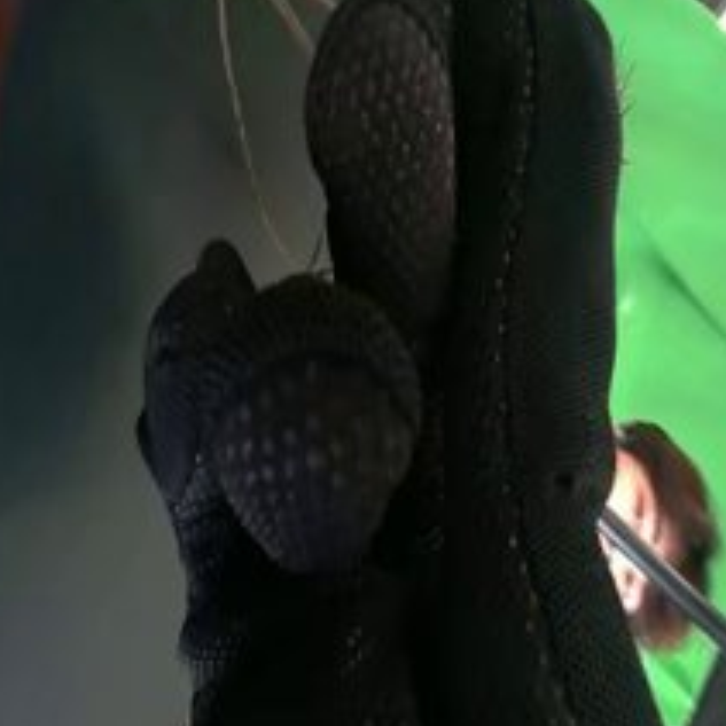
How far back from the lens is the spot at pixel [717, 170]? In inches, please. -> 35.0in
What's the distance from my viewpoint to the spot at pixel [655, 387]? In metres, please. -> 0.952m
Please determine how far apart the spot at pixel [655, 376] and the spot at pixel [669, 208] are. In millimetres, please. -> 232mm
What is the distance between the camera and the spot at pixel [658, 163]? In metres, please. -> 0.926m
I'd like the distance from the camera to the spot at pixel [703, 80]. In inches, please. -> 34.8in
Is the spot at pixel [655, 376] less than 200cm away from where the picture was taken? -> yes
